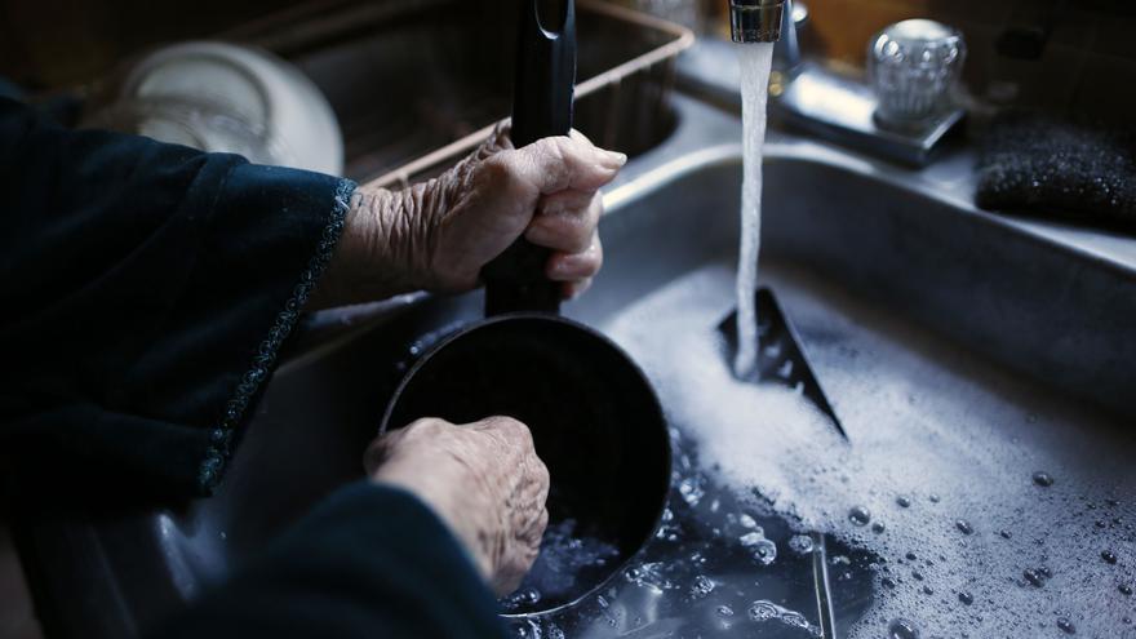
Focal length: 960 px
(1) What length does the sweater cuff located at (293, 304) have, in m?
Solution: About 0.135 m
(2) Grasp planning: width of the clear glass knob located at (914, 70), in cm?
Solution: About 4.8 cm
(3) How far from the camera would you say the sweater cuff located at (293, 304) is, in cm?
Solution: About 39.0 cm
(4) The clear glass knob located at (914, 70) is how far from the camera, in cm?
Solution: About 50.1 cm
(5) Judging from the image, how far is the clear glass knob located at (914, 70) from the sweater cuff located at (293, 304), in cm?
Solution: About 33.7 cm
